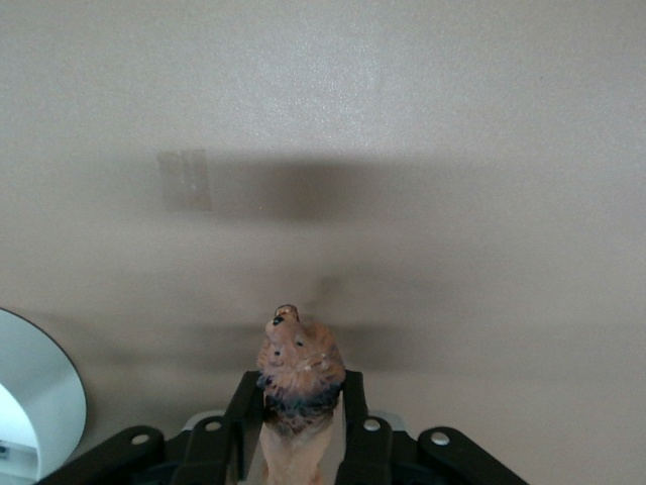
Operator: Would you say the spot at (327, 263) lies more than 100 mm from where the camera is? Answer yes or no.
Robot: Yes.
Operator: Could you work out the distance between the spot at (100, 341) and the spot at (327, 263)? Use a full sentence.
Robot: The direct distance between the spot at (100, 341) and the spot at (327, 263) works out to 130 mm.
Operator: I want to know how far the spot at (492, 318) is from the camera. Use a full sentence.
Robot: The camera is separated from the spot at (492, 318) by 208 mm.
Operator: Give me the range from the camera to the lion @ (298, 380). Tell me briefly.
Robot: The camera is separated from the lion @ (298, 380) by 136 mm.
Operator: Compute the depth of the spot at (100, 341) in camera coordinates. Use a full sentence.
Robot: The distance between the lens and the spot at (100, 341) is 209 mm.
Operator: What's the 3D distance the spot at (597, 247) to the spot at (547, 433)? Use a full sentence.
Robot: The direct distance between the spot at (597, 247) and the spot at (547, 433) works out to 114 mm.
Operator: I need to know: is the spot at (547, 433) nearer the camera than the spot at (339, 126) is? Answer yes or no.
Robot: No.
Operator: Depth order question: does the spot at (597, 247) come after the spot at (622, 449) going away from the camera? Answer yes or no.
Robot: No.
